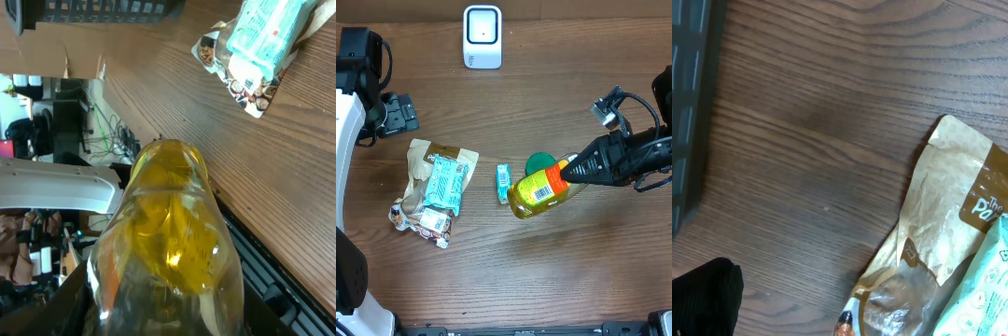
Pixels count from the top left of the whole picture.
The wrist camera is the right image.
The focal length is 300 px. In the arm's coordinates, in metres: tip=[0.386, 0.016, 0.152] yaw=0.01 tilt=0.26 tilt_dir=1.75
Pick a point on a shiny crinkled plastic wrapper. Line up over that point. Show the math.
Shiny crinkled plastic wrapper: at (1002, 279)
Spot straight below the gripper: (888, 172)
Offset right in the picture ~ 0.083 m
Offset up in the picture ~ -0.066 m
Picture right, in the arm's axes = (cos(yaw), sin(yaw)) = (cos(0.01), sin(0.01)) = (1.000, 0.010)
Picture up, in the arm's axes = (-sin(yaw), cos(yaw)) = (-0.010, 1.000)
Move = offset right * picture right + offset up * picture up = 0.083 * (1.000, 0.010) + (-0.066) * (-0.010, 1.000) = (0.084, -0.065) m
Target = tip + move = (0.386, 0.016) + (0.084, -0.065) = (0.470, -0.049) m
Length of the move = sqrt(0.084**2 + (-0.065)**2) = 0.106 m
Lined up before moving (within 0.02 m)? 0.106 >= 0.02, so no
